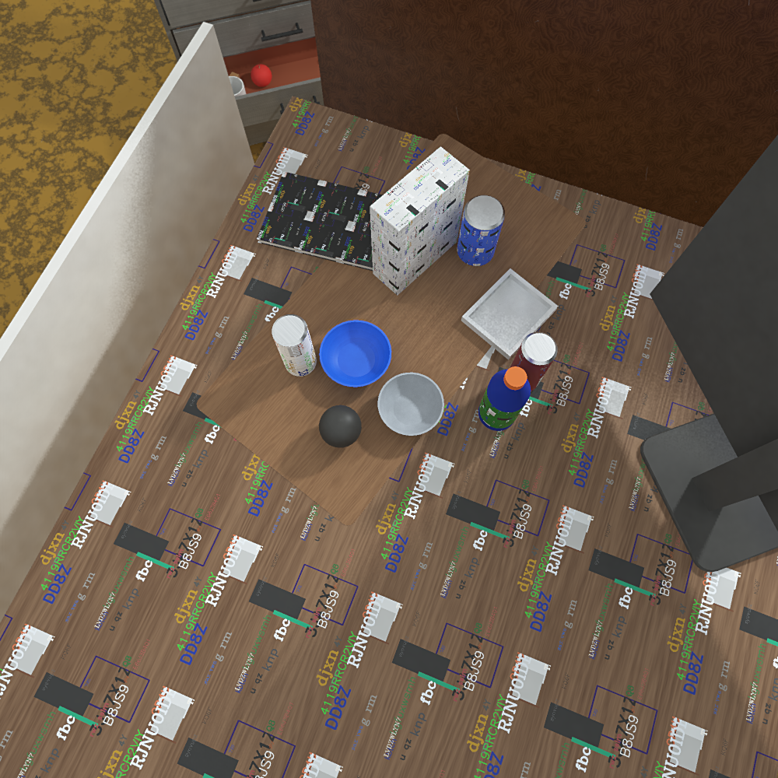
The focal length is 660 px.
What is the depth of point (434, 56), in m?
1.241
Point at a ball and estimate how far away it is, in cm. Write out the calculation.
Pixel: (340, 426)
Edge pixels: (319, 426), (361, 426)
Apparent span = 361 - 319 = 42 px
Actual span ≈ 6.4 cm
Depth = focal length × actual span / apparent span = 660 × 6.4 / 42 = 100.6 cm
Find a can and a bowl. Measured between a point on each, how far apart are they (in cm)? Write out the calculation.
Can: pixel (480, 229), depth ≈ 104.3 cm
Bowl: pixel (355, 353), depth ≈ 109.6 cm
Offset across the image ≈ 28.0 cm
Depth offset = 109.6 - 104.3 = 5.3 cm
Total distance = √(offset across the image² + depth offset²) = √(28.0² + 5.3²) = 28.5 cm
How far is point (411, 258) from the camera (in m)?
1.062
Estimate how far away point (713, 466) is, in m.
1.027
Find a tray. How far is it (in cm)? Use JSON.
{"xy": [509, 313], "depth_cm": 112.1}
